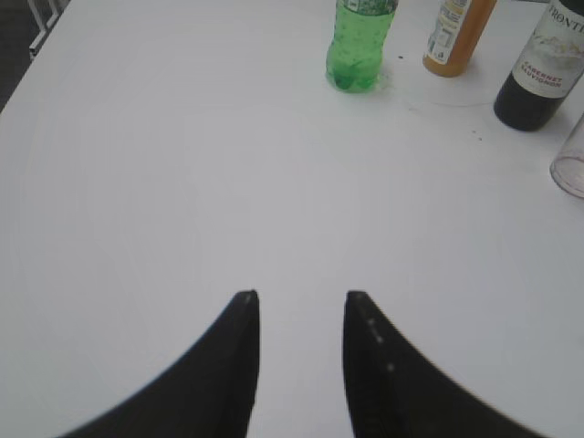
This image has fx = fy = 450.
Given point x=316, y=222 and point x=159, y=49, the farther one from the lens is point x=159, y=49.
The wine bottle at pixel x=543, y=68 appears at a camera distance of 39.1 centimetres.
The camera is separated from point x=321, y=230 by 36.2 centimetres.
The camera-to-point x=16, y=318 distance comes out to 29.6 centimetres.
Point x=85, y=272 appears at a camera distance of 32.2 centimetres.
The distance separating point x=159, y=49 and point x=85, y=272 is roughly 28.8 centimetres.
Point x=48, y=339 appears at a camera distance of 28.9 centimetres.
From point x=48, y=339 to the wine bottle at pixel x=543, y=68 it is 43.7 centimetres.
